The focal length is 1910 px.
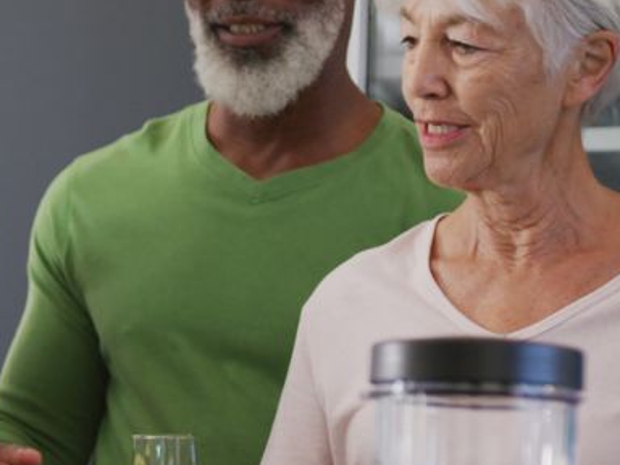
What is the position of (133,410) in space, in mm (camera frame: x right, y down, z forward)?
(-196, 198, 2118)

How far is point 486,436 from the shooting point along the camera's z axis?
819mm

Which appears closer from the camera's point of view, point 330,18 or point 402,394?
point 402,394

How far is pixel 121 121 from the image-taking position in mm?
3190

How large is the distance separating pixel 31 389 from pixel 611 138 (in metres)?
1.15

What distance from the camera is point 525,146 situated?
1.68 m

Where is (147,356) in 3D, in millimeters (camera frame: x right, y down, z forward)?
(-179, 137, 2115)

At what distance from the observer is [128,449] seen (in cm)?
211

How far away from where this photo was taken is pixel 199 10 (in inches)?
87.9

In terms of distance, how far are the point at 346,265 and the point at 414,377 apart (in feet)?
3.20

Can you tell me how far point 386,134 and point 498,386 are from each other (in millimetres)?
1396

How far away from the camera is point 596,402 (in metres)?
1.57

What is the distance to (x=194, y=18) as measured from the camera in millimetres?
2236

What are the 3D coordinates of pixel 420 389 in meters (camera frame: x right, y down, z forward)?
(0.05, 0.07, 0.81)

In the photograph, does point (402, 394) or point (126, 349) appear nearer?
point (402, 394)

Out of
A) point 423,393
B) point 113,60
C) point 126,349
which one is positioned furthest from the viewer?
point 113,60

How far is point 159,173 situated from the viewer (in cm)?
221

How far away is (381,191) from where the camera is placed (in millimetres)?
2121

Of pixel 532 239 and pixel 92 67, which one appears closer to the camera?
pixel 532 239

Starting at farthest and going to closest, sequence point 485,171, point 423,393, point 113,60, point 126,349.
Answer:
point 113,60
point 126,349
point 485,171
point 423,393

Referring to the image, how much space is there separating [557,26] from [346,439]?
40 cm

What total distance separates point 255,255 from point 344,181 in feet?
0.43

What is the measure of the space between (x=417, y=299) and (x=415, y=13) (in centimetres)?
25
